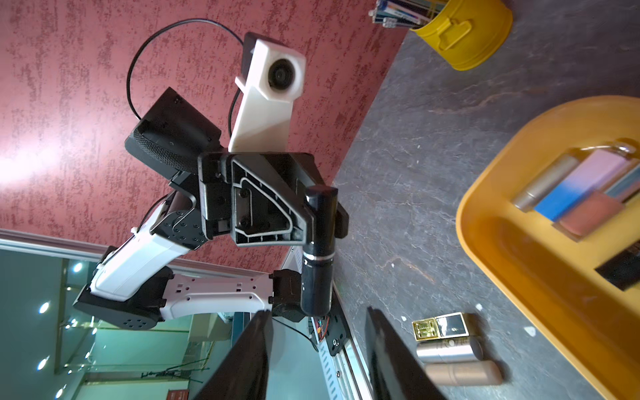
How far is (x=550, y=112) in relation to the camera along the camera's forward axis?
208 mm

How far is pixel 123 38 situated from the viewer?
0.47 meters

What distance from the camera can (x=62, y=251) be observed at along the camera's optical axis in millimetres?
615

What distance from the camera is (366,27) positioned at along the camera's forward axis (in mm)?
585

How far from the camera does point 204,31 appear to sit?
50.3 centimetres

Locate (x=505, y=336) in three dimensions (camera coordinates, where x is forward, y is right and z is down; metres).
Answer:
(0.245, 0.208, 0.145)

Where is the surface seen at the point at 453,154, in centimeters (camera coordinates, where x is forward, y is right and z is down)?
(35.8, 22.0, -6.0)

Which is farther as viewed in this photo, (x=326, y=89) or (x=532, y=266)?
(x=326, y=89)

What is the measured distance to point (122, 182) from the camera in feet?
1.97

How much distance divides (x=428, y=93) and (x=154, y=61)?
59.5cm

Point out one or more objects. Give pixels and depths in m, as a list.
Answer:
- black tube (319, 249): 0.127 m

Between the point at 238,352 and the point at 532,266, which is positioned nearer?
the point at 238,352

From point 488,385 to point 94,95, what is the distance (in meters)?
0.84

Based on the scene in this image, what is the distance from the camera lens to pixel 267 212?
167mm

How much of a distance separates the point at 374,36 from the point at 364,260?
54.1cm

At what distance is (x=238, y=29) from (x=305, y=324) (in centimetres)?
69.8

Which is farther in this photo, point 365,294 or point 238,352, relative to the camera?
point 365,294

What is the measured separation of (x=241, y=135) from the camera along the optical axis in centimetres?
18.1
